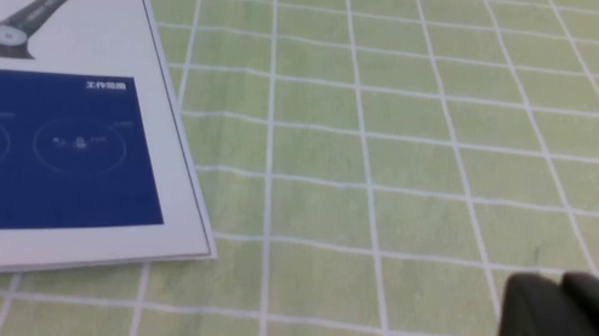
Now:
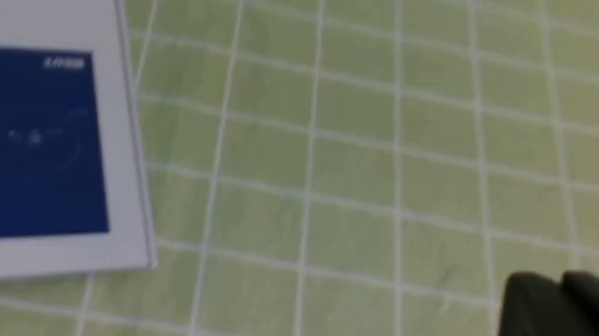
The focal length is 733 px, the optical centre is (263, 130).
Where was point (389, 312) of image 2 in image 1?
[482, 289]
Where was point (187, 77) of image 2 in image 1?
[228, 95]
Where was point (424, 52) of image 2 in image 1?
[462, 68]
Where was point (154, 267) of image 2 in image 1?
[214, 257]
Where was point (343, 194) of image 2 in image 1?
[407, 185]
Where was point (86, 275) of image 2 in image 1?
[141, 265]
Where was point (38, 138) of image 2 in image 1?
[83, 144]
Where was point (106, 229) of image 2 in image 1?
[159, 222]
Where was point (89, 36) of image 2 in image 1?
[129, 66]
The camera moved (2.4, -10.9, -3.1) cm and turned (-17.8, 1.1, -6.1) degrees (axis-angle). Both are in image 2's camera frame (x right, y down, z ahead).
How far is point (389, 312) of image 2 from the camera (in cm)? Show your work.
Match in image 1: (482, 289)
Lens distortion: small
With the camera's turn undone = (482, 289) rotated by (17.8, -1.1, 6.1) degrees = (456, 80)
Disparity in y = 80 − 312 = -232 px
Pixels from centre = 80 − 130 = -50 px
Depth = (focal length × move down − pixels from centre × move ahead) / disparity = (733 × (-10.9) − (-50) × (-3.1)) / (-232) = (-7989.7 − 155) / (-232) = -8144.7 / (-232) = 35.1 cm
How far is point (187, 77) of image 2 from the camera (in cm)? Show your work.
Match in image 1: (228, 95)
Lens distortion: small
With the camera's turn undone = (228, 95) rotated by (17.8, -1.1, 6.1) degrees = (228, -149)
Disparity in y = -149 − 77 = -226 px
Pixels from centre = -149 − 130 = -279 px
Depth = (focal length × move down − pixels from centre × move ahead) / disparity = (733 × (-10.9) − (-279) × (-3.1)) / (-226) = (-7989.7 − 864.9) / (-226) = -8854.6 / (-226) = 39.2 cm
